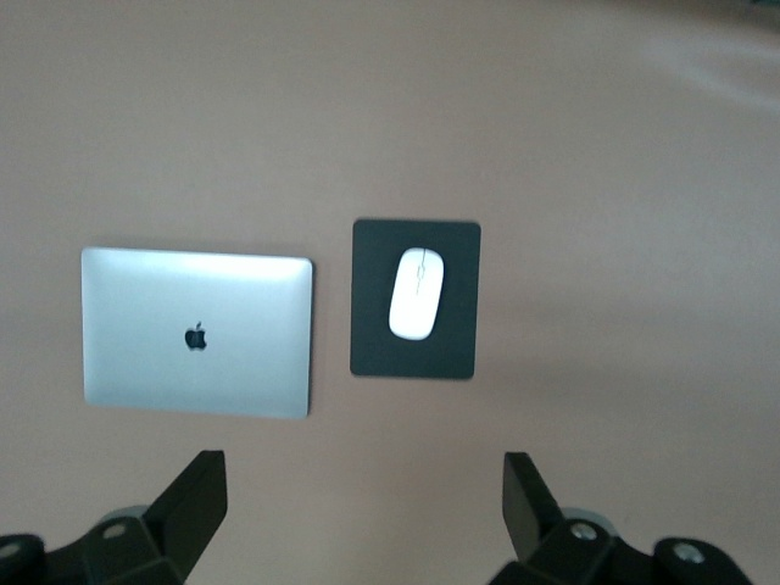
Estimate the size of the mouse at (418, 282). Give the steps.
Actual size ≈ 11.8 cm
Edges: (407, 339), (425, 248)
Apparent size = sqrt((425 - 407)^2 + (339 - 248)^2) = 93 px
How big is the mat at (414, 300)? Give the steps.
Actual size ≈ 20.5 cm
Edges: (412, 377), (417, 221)
Apparent size = sqrt((417 - 412)^2 + (377 - 221)^2) = 156 px
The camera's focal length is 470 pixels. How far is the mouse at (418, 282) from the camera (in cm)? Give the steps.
Distance from the camera = focal length * actual size / apparent size = 470 * 11.8 / 93 = 59.6 cm
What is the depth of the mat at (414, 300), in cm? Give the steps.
Distance from the camera = focal length * actual size / apparent size = 470 * 20.5 / 156 = 61.8 cm
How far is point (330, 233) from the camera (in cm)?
61.1
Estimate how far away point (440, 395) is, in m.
0.632
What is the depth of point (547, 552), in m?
0.098
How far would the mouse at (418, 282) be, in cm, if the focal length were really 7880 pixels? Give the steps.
Distance from the camera = focal length * actual size / apparent size = 7880 * 11.8 / 93 = 999.8 cm
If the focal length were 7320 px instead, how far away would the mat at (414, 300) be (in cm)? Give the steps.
Distance from the camera = focal length * actual size / apparent size = 7320 * 20.5 / 156 = 961.9 cm
